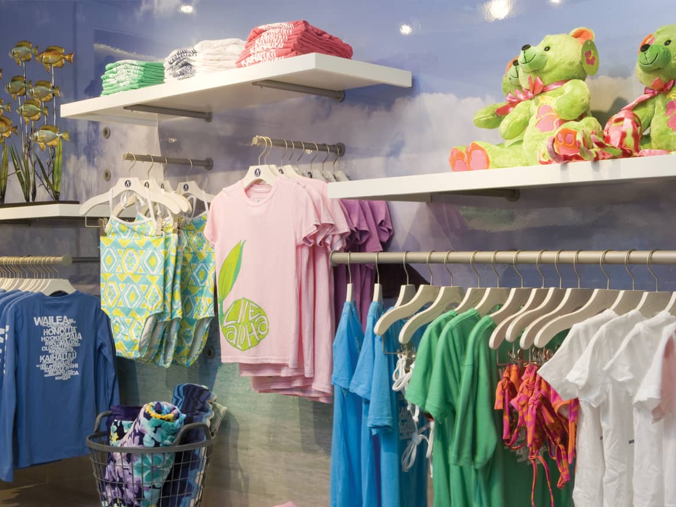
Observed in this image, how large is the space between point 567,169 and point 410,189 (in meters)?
0.48

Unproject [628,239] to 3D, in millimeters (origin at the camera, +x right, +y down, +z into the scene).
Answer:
(789, -37, 2423)

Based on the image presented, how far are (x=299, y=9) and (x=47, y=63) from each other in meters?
1.22

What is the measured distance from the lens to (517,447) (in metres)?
2.18

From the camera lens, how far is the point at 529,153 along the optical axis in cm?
233

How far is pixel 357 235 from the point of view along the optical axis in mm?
2894

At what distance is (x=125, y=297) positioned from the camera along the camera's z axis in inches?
129

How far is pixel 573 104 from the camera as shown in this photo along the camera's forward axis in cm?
227

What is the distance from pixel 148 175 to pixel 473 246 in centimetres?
152

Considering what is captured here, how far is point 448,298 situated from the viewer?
2.47 meters

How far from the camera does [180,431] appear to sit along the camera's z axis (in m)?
2.93

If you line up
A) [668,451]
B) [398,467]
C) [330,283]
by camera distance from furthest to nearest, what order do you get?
[330,283], [398,467], [668,451]

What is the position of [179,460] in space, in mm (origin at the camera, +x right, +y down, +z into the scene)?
(-524, 686, 2994)

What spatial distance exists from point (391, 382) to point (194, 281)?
116cm

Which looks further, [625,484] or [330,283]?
[330,283]

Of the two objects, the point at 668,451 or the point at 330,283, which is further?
the point at 330,283

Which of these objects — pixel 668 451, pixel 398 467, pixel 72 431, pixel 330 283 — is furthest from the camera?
pixel 72 431

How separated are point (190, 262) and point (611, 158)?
5.69 feet

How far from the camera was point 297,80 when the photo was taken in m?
2.89

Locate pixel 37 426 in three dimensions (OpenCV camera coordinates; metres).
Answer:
(-1.16, 0.67, 3.50)

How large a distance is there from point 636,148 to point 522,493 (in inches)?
35.6

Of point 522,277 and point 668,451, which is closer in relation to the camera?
point 668,451

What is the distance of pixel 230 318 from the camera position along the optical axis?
2.99 m
